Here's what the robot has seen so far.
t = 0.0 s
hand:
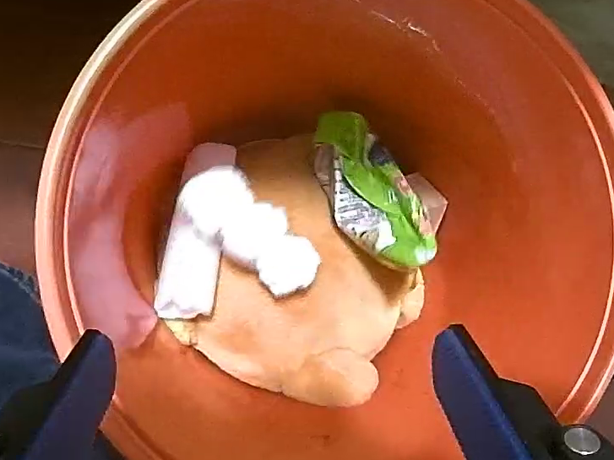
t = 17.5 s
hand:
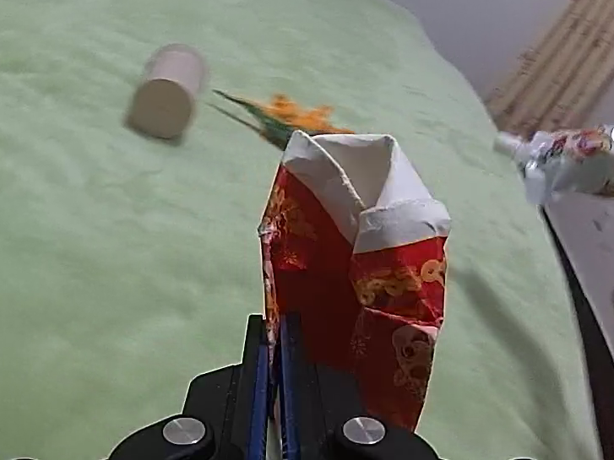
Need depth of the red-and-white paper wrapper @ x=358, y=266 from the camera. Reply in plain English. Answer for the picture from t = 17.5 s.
Looking through the camera, the red-and-white paper wrapper @ x=358, y=266 is about 0.114 m away.
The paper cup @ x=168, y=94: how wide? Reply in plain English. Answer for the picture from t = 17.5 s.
The paper cup @ x=168, y=94 is approximately 0.043 m in width.
